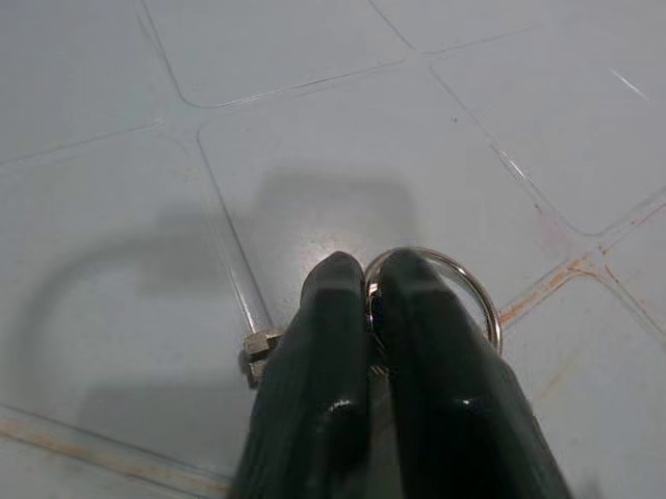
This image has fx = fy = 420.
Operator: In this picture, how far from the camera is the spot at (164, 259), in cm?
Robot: 11.1 cm.
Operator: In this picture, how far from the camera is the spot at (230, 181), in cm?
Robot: 12.7 cm.
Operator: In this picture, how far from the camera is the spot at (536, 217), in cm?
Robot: 14.4 cm.
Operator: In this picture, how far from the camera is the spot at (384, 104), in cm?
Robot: 16.0 cm.
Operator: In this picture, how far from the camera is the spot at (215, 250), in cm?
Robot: 11.4 cm.
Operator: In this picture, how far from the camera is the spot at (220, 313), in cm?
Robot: 10.6 cm.
